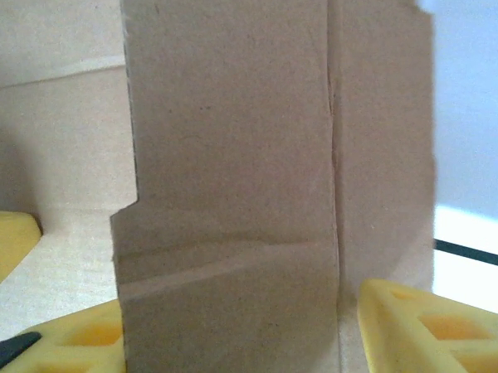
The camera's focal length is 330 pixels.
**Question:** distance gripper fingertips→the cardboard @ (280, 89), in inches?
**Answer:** Approx. 2.3 in

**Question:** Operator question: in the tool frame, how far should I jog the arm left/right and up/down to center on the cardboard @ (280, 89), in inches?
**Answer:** 0.1 in right, then 2.2 in up

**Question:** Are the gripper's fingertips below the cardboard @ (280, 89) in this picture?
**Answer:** Yes

